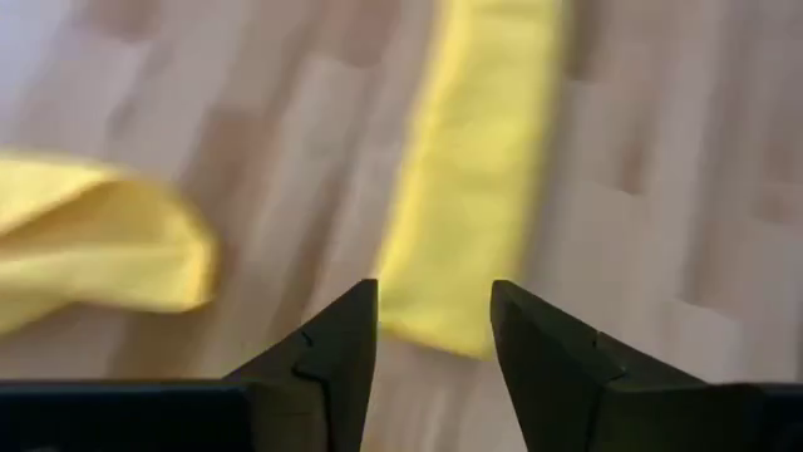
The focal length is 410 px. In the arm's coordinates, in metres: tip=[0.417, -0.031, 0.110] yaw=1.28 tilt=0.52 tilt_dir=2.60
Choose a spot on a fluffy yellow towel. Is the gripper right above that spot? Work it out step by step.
Fluffy yellow towel: pixel (453, 245)
Spot straight below the gripper: (396, 296)
Gap right in the picture ~ 0.031 m
Gap up in the picture ~ 0.028 m
Picture right, in the arm's axes = (cos(yaw), sin(yaw)) = (cos(1.28), sin(1.28)) = (0.287, 0.958)
Picture up, in the arm's axes = (-sin(yaw), cos(yaw)) = (-0.958, 0.287)
Move = gap right * picture right + gap up * picture up = 0.031 * (0.287, 0.958) + 0.028 * (-0.958, 0.287) = (-0.018, 0.038) m
New position = tip + move = (0.417, -0.031) + (-0.018, 0.038) = (0.399, 0.007) m
Length of the move = sqrt((-0.018)**2 + 0.038**2) = 0.042 m
Lined up (within 0.02 m)? 0.042 >= 0.02, so no
